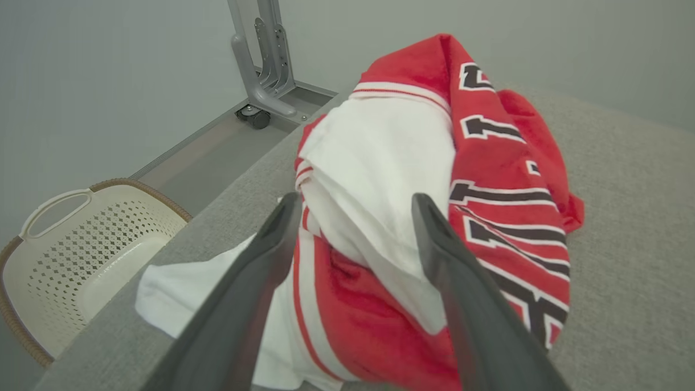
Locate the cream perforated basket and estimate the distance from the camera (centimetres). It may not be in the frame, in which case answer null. (69, 247), 46.4 cm
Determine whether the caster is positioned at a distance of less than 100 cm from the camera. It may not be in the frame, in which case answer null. Yes
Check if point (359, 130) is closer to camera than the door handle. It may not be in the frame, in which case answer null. null
